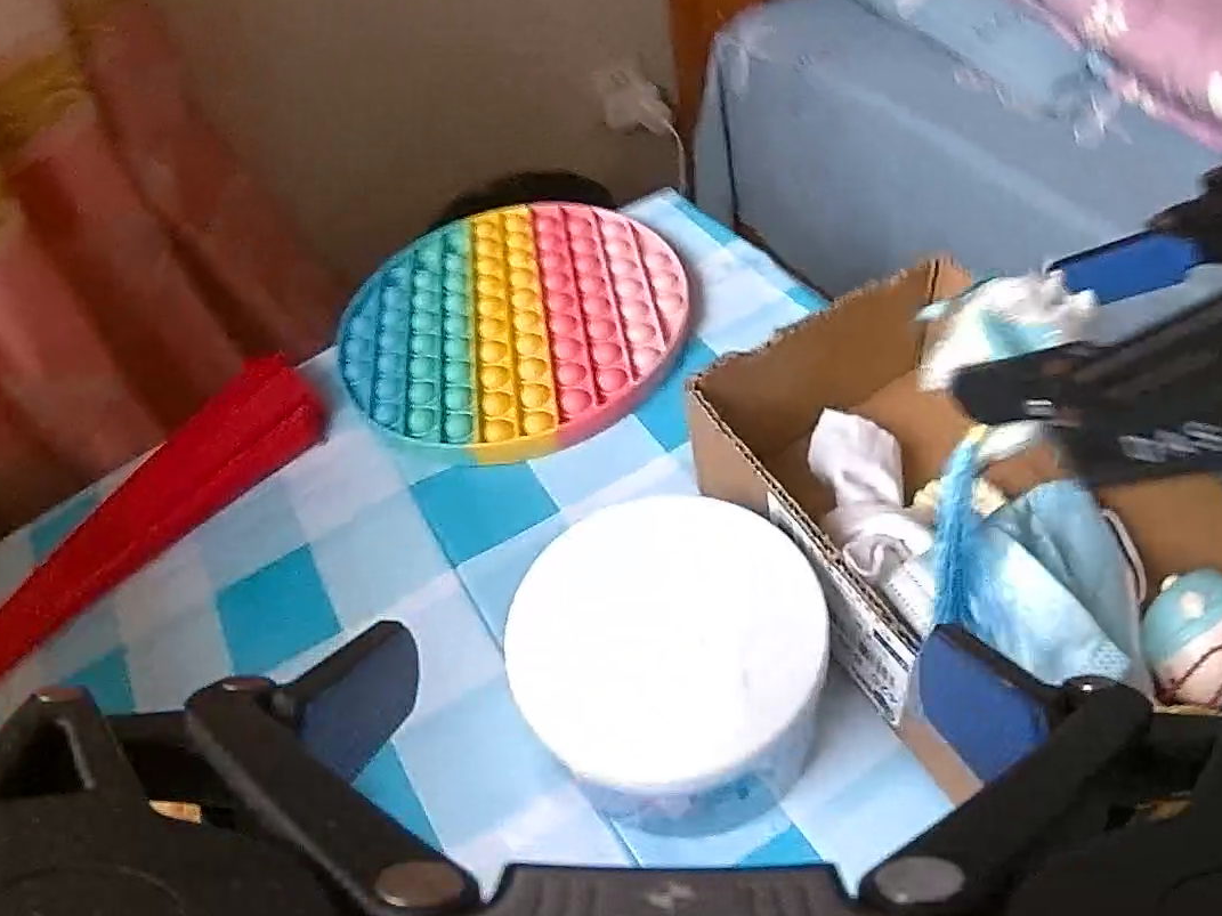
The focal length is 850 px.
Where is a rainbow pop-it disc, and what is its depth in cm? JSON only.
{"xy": [512, 334], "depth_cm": 44.1}
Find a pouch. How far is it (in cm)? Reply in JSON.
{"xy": [994, 323], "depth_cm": 23.6}
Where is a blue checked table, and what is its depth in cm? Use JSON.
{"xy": [313, 580], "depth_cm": 36.2}
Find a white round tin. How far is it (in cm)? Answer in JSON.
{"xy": [666, 648], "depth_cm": 24.6}
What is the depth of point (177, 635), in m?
0.346
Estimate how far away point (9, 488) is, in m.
0.499
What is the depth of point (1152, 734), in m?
0.081
